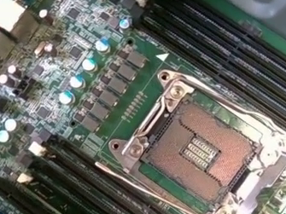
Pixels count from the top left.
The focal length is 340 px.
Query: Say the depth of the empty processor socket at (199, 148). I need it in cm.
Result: 22 cm
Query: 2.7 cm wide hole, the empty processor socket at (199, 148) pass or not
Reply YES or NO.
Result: NO
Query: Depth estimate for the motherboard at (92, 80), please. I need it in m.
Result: 0.23 m
